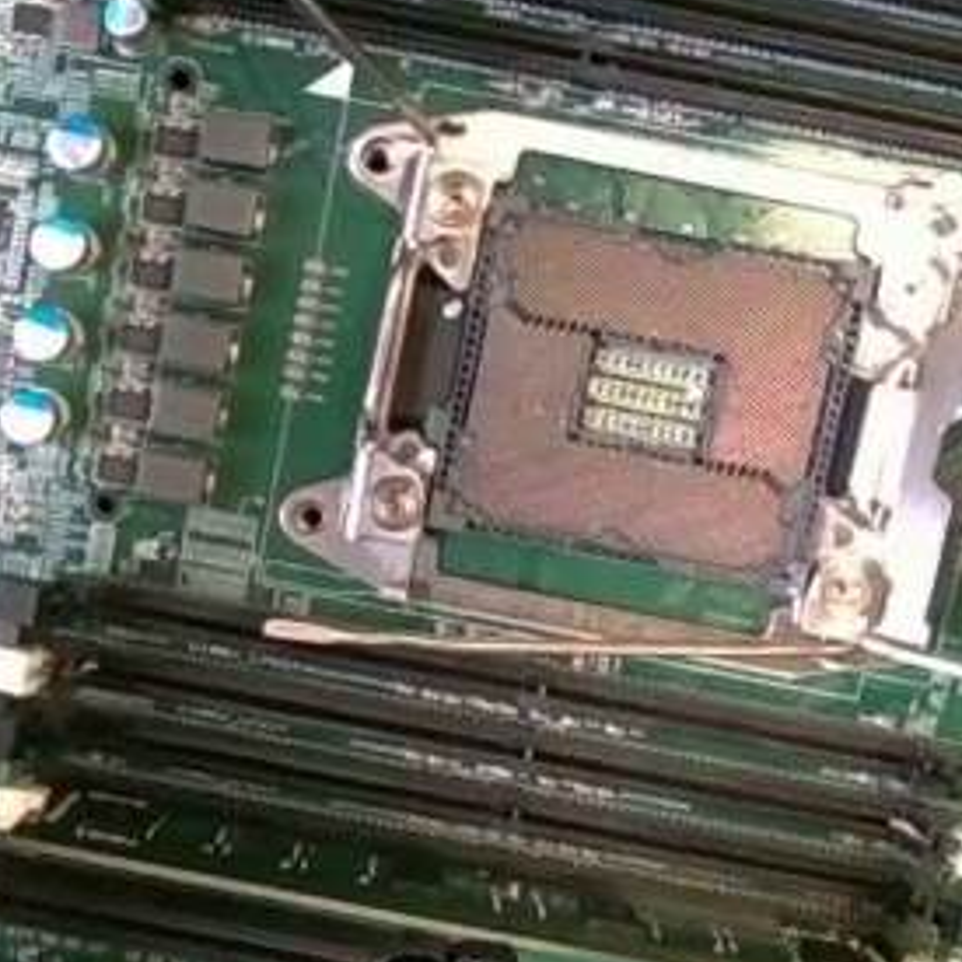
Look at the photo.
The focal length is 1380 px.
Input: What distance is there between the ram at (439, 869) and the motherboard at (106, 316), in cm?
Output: 9.9 centimetres.
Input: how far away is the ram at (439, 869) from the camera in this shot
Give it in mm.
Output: 209 millimetres.
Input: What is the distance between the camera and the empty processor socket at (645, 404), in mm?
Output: 211 millimetres.
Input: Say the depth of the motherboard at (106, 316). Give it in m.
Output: 0.214 metres.
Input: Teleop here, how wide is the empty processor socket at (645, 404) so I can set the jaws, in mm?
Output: 58 millimetres.
